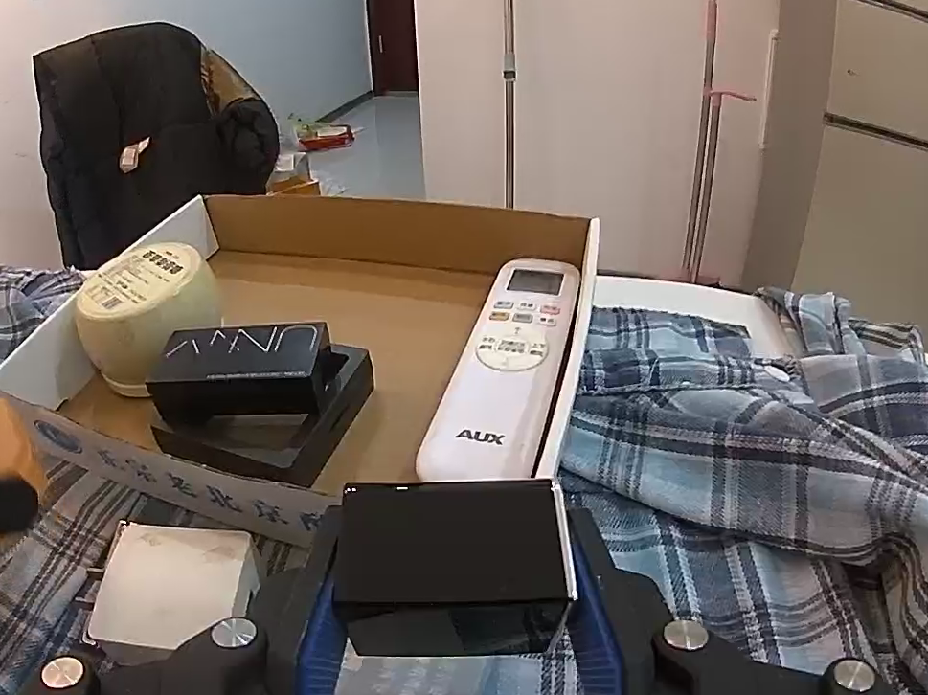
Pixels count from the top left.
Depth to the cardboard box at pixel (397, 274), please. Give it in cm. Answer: 31.6 cm or so.
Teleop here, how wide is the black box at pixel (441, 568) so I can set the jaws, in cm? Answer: 4.1 cm, roughly.
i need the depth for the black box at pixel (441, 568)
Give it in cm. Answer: 9.8 cm from the camera.
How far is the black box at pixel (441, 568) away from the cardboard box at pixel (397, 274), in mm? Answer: About 237 mm, straight-line.
